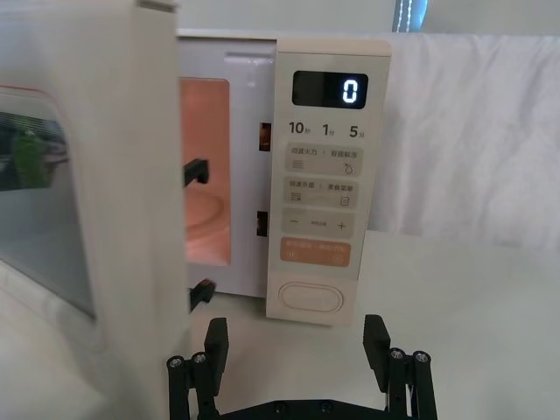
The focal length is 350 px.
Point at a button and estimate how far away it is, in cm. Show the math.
Position in the image: (318, 297)
Endpoints: (279, 293), (342, 301)
Size in the image = √((342 - 279)² + (301 - 293)²) = 64 px
Actual size ≈ 5.6 cm
Distance = focal length × actual size / size in the image = 350 × 5.6 / 64 = 30.6 cm
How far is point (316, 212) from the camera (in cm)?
27.4
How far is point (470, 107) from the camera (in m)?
0.526
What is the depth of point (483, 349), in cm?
31.5
